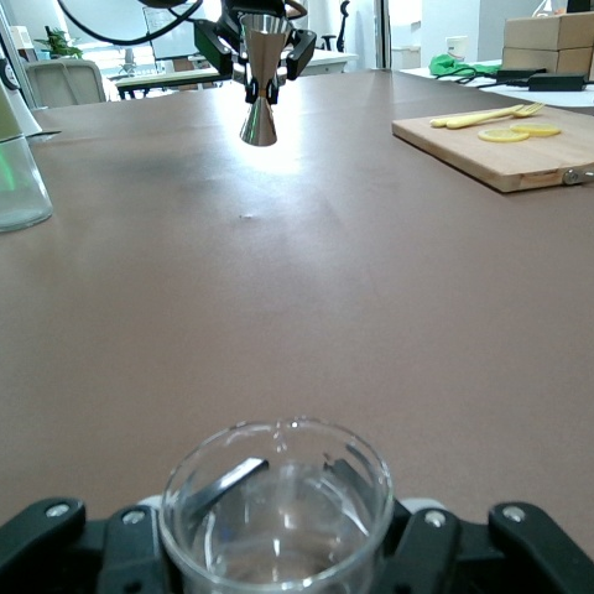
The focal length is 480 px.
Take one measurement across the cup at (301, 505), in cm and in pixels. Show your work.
Physical span: about 5.6 cm
Opposite edges: (161, 505), (392, 505)
Span in pixels = 392 - 161 = 231 px
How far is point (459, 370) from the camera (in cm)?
22.9
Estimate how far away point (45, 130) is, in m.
1.07
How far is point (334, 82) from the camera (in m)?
1.45
